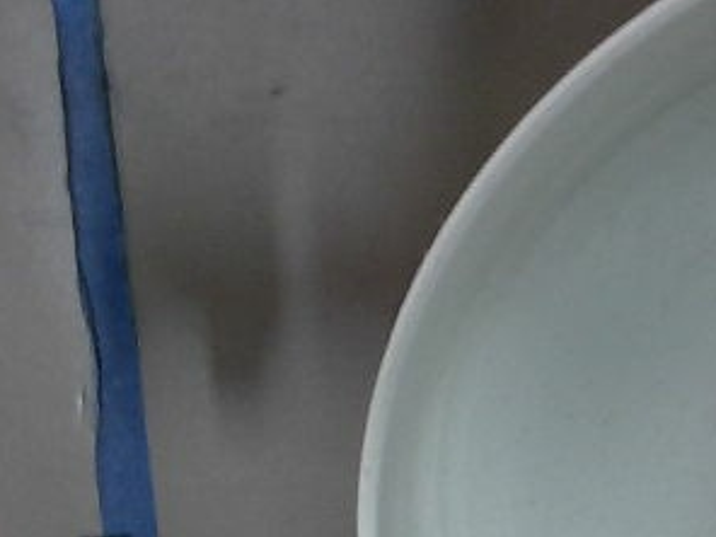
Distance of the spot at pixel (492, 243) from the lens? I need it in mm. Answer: 194
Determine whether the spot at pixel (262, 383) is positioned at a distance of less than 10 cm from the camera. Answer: no
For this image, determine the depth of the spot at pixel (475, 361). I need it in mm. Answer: 203
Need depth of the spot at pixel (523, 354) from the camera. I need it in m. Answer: 0.203
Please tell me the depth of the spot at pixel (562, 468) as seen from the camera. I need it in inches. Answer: 8.2
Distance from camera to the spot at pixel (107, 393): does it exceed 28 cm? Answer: no
